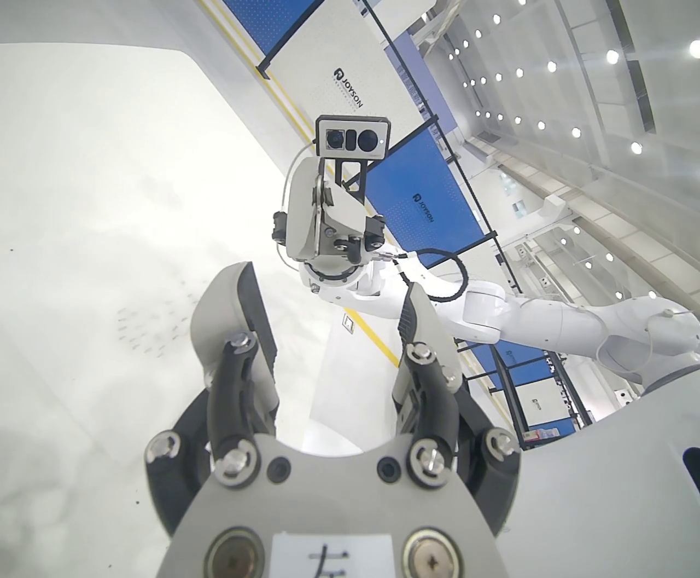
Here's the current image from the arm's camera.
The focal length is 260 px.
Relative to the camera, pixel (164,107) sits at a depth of 16 inches.
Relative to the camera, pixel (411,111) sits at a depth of 100 inches.
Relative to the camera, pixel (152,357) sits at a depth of 10 inches.
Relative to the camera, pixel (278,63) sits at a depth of 97 inches.
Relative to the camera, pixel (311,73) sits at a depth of 97 inches.
